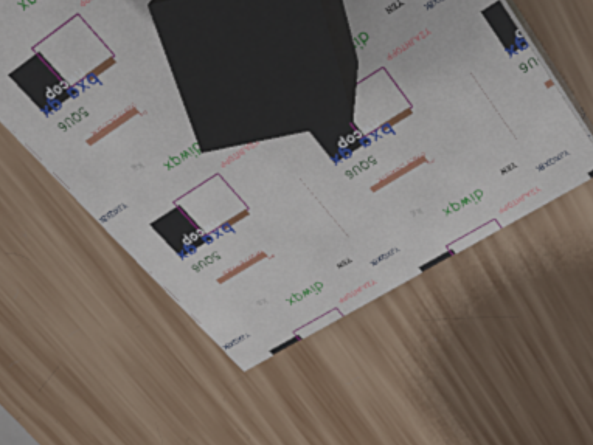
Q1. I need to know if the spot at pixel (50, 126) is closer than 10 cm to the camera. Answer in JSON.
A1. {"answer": false}

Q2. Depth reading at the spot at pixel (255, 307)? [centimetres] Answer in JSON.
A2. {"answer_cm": 28.6}

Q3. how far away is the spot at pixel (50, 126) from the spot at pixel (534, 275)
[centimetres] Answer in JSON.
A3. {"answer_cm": 14.9}

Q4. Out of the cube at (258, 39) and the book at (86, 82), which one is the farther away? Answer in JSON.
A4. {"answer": "book"}

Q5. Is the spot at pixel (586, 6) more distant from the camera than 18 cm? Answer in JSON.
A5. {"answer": true}

